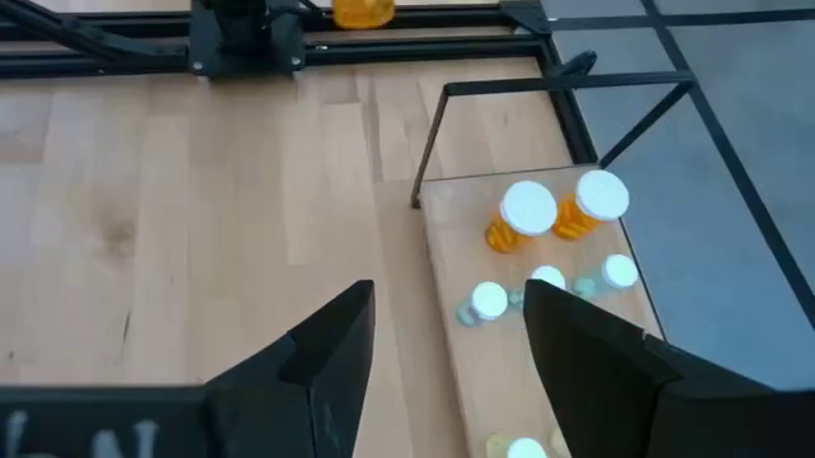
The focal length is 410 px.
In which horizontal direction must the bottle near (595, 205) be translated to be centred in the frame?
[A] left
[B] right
A

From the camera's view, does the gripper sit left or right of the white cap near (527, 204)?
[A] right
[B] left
B

